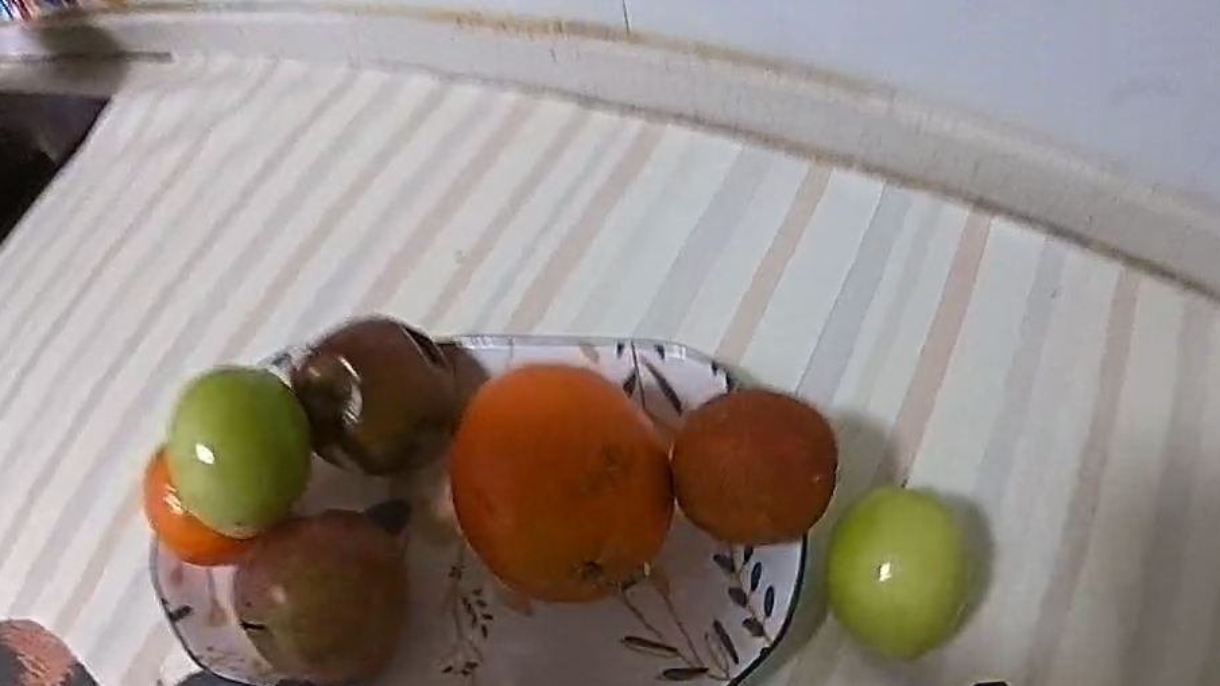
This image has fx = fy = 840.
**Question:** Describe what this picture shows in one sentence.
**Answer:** Several round fruits in different colours sit on a patterned plate on a striped surface, with one more lying beside the plate.

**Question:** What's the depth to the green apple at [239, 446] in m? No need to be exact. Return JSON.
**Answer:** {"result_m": 0.26}

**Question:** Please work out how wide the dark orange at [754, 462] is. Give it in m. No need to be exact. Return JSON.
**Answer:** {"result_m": 0.05}

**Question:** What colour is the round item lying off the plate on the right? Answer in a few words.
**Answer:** Light green

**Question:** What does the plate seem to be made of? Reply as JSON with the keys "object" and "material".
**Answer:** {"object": "plate", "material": "glazed ceramic"}

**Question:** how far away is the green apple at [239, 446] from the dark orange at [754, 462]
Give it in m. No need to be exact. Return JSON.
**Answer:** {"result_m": 0.17}

